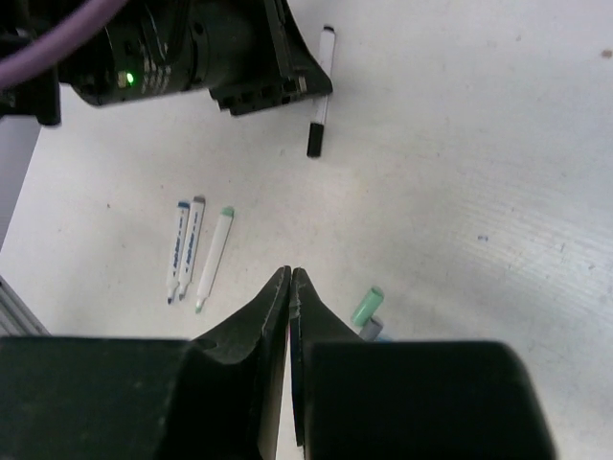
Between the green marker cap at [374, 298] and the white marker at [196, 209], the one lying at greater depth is the white marker.
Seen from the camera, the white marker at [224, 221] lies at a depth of 37.8cm.
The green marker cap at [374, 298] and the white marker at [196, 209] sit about 21.5cm from each other.
